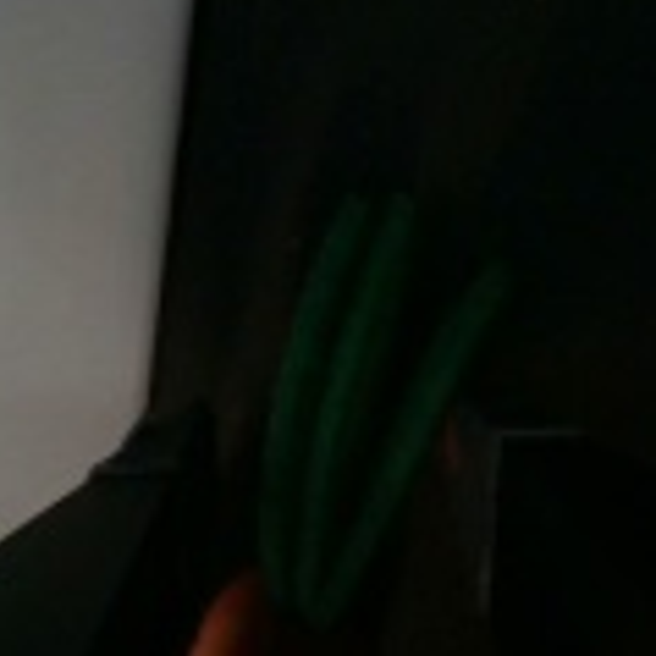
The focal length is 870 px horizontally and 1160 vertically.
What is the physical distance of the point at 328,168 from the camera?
142mm

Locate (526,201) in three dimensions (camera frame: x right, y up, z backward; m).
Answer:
(0.032, 0.015, -0.141)

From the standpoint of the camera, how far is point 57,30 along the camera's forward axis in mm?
135

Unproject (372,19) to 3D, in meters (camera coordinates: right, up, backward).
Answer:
(0.007, 0.036, -0.134)

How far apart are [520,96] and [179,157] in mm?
55

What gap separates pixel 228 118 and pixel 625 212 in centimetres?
6.5

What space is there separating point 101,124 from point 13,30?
0.017 m

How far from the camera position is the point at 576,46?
13.3 cm

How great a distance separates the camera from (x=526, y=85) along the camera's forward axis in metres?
0.135

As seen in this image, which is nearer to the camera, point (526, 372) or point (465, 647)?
point (526, 372)

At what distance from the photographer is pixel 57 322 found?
152mm

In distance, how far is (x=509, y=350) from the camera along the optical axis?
0.150 meters

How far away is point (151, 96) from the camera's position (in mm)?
137

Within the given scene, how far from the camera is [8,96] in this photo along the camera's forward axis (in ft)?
0.455

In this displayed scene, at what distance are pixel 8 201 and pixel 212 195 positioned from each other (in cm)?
3.5

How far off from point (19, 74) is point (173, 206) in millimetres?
29

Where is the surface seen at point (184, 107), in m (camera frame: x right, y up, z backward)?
(-0.023, 0.027, -0.138)

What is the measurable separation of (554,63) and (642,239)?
2.7 centimetres

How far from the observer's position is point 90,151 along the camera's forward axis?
5.55 inches
